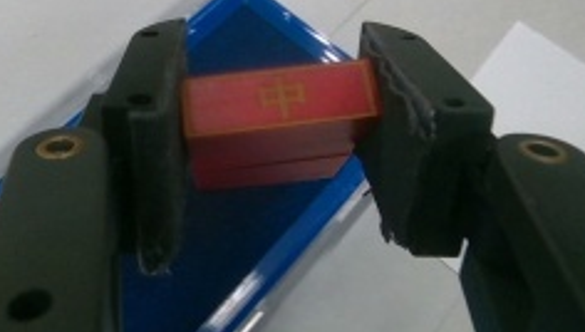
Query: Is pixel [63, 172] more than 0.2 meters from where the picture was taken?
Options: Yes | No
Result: No
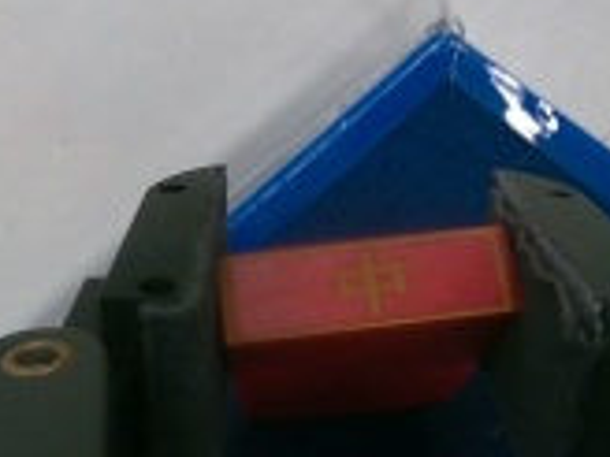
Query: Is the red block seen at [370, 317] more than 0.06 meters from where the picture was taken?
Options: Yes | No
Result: Yes
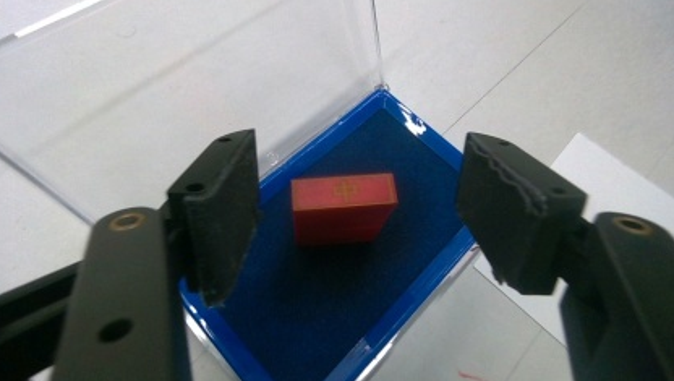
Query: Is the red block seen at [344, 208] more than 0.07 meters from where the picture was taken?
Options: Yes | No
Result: Yes
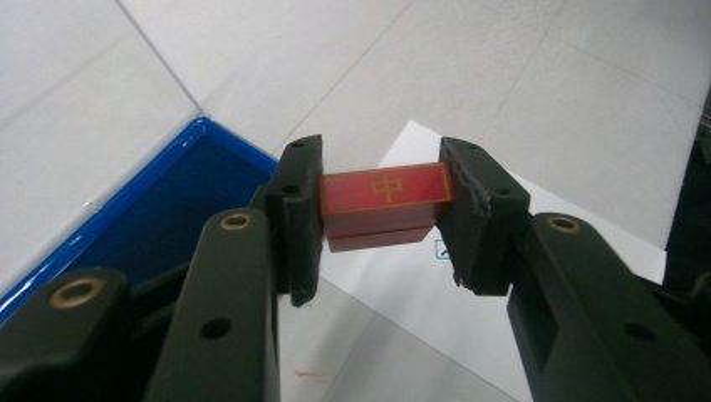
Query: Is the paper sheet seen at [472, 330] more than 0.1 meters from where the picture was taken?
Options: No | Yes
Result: Yes
